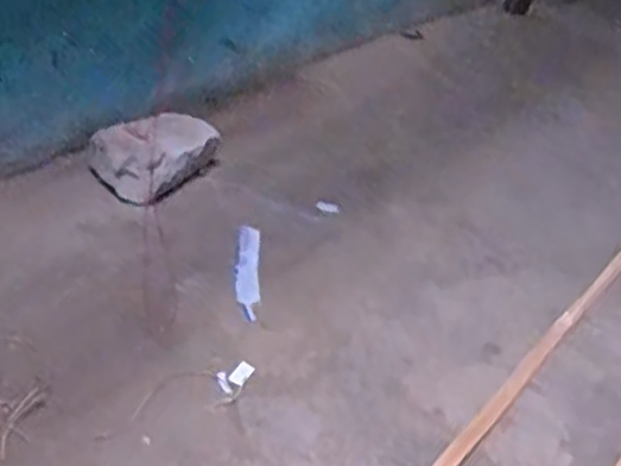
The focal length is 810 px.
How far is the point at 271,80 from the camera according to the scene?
1601 millimetres

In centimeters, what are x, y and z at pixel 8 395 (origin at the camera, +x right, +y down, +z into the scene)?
(-34.4, 18.6, 89.0)

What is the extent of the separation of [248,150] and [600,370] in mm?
639

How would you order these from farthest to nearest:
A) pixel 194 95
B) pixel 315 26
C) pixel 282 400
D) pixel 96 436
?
pixel 315 26
pixel 194 95
pixel 282 400
pixel 96 436

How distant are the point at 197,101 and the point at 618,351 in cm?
76.8

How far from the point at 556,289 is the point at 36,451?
79.2 cm

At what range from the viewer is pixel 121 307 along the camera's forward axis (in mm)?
1050

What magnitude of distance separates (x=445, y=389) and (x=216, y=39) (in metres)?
0.716

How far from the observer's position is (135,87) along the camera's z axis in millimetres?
1302

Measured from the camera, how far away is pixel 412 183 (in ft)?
4.754

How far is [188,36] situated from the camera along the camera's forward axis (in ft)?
4.362

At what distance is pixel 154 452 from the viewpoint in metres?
0.860

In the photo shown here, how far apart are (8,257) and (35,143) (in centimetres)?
22.4

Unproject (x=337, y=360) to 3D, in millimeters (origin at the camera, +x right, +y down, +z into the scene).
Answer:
(33, 163, 1055)

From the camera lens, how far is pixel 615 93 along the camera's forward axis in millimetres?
1900

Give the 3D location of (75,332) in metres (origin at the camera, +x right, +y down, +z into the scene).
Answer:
(-0.299, 0.127, 1.003)

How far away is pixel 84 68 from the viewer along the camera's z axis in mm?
1224

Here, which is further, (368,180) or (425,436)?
(368,180)

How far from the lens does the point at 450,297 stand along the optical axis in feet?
4.019

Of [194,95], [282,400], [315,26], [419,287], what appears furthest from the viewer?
[315,26]

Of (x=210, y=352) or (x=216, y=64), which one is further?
(x=216, y=64)

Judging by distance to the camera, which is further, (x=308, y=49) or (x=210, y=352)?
(x=308, y=49)

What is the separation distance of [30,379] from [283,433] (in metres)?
0.301
